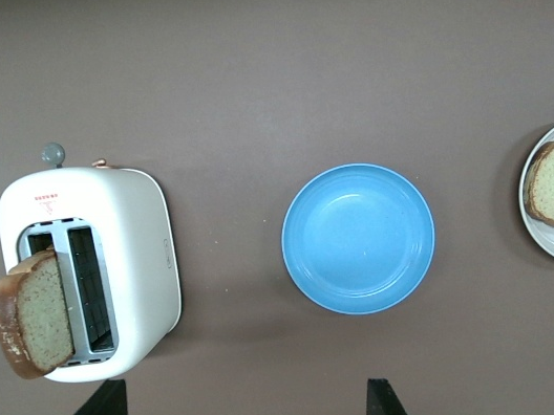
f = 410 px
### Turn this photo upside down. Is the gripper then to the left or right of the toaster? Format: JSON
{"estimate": "left"}

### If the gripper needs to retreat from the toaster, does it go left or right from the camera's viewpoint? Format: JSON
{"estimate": "right"}

